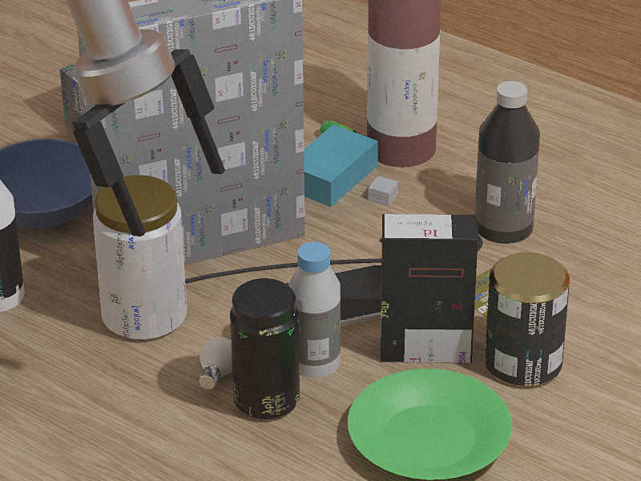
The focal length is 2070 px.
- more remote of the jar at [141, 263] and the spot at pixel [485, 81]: The spot at pixel [485, 81].
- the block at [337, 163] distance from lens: 2.19 m.
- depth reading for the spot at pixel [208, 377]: 1.93 m.
